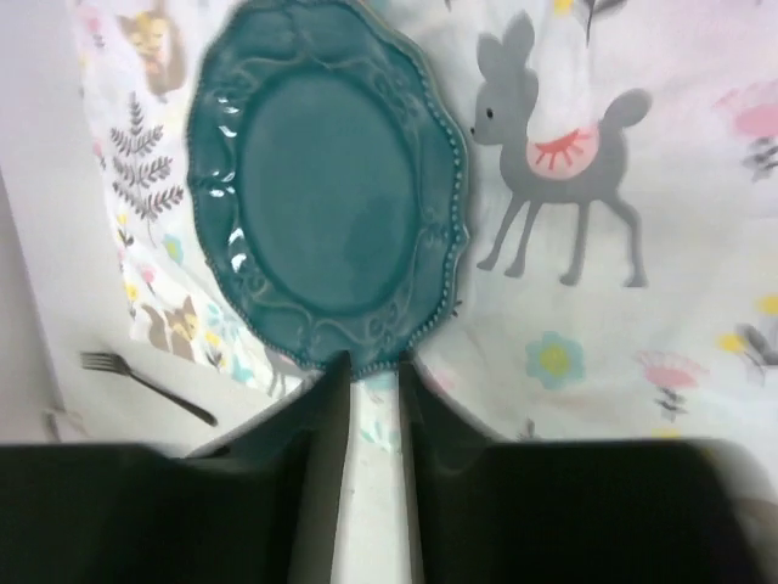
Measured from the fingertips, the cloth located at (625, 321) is 10.9 centimetres away.
